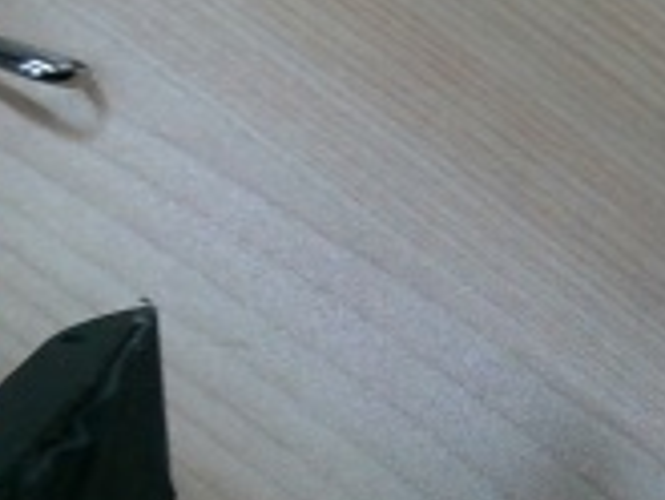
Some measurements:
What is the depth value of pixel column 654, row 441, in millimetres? It's roughly 136 mm from the lens.
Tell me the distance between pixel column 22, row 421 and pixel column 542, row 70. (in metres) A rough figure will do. ~0.11 m
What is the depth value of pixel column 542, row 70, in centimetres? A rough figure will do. Somewhere near 16 cm.
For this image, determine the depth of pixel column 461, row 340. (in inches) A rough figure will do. About 6 in.
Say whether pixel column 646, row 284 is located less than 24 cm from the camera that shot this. Yes
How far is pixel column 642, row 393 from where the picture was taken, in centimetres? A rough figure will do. 14 cm or so.
